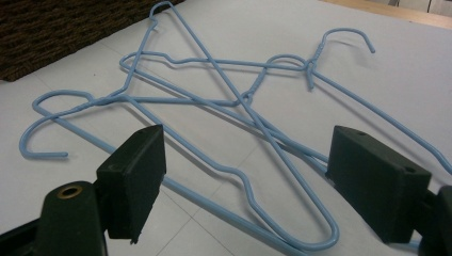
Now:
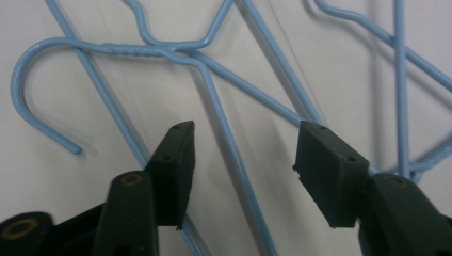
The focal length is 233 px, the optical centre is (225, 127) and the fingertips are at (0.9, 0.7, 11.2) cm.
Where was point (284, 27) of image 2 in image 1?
[162, 76]
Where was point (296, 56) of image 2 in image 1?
[173, 82]
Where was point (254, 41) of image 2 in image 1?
[150, 85]
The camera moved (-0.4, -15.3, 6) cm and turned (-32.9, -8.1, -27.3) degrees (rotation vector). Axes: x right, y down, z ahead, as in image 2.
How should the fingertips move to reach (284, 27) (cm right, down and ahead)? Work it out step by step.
In image 1: (162, 76)
Lens distortion: small
Without the rotation = (162, 76) rotated by (32.9, 8.1, 27.3) degrees = (260, -127)
Parallax in y = -127 - 27 = -154 px
Pixels from centre = -127 - 127 = -254 px
Depth = (focal length * move down - pixels from centre * move ahead) / parallax = (233 * (-15.3) - (-254) * 6) / (-154) = (-3564.9 - (-1524)) / (-154) = -2040.9 / (-154) = 13.3 cm
Right of the camera = (x - centre x) * depth / focal length = (284 - 225) * 13.3 / 233 = 3.4 cm
Down from the camera = (y - centre y) * depth / focal length = (27 - 127) * 13.3 / 233 = -5.7 cm
From the fingertips = (right, down, depth) - fingertips = (3.4, -5.7, 13.3) - (0.9, 0.7, 11.2) = (2.5, -6.4, 2.1) cm
Between the fingers? no
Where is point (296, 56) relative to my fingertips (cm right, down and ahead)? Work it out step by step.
In image 1: (173, 82)
Lens distortion: small
Without the rotation = (173, 82) rotated by (32.9, 8.1, 27.3) degrees = (269, -109)
Parallax in y = -109 - 56 = -165 px
Pixels from centre = -109 - 127 = -236 px
Depth = (focal length * move down - pixels from centre * move ahead) / parallax = (233 * (-15.3) - (-236) * 6) / (-165) = (-3564.9 - (-1416)) / (-165) = -2148.9 / (-165) = 13.0 cm
Right of the camera = (x - centre x) * depth / focal length = (296 - 225) * 13.0 / 233 = 4.0 cm
Down from the camera = (y - centre y) * depth / focal length = (56 - 127) * 13.0 / 233 = -4.0 cm
From the fingertips = (right, down, depth) - fingertips = (4.0, -4.0, 13.0) - (0.9, 0.7, 11.2) = (3.1, -4.7, 1.8) cm
Between the fingers? no
